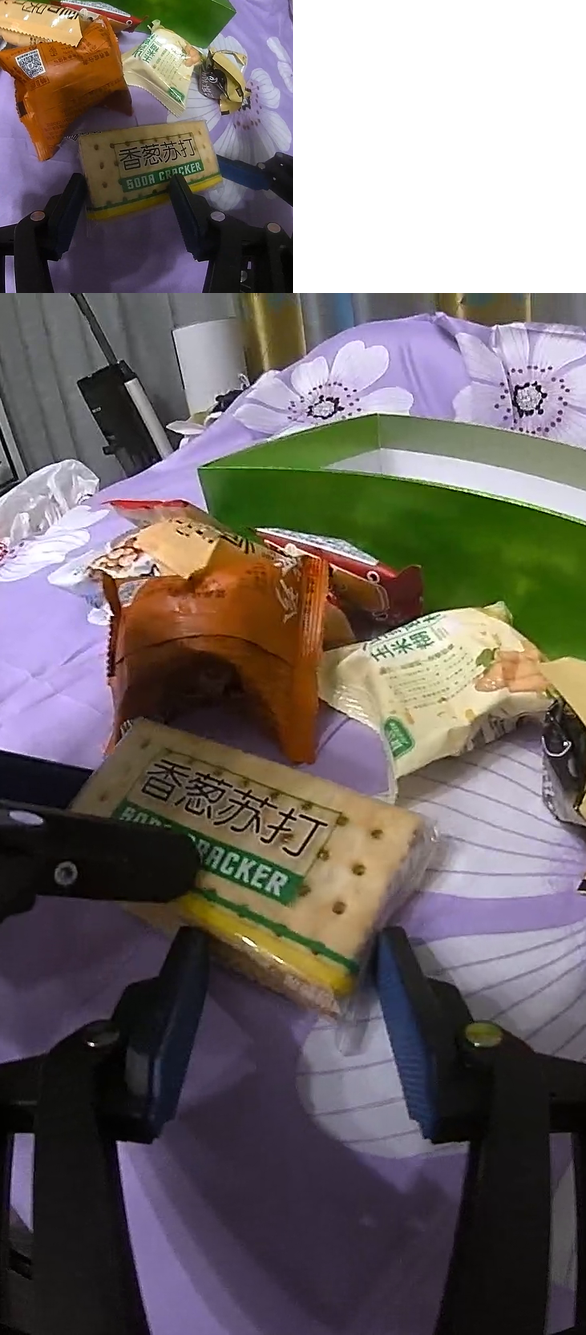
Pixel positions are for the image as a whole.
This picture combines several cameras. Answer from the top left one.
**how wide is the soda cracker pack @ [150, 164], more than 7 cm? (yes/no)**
no

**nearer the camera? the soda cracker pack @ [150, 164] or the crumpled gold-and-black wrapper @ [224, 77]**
the soda cracker pack

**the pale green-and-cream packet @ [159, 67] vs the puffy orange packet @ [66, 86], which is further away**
the pale green-and-cream packet

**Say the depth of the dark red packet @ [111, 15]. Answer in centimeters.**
14 cm

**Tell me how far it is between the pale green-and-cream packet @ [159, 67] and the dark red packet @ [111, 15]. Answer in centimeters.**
6 cm

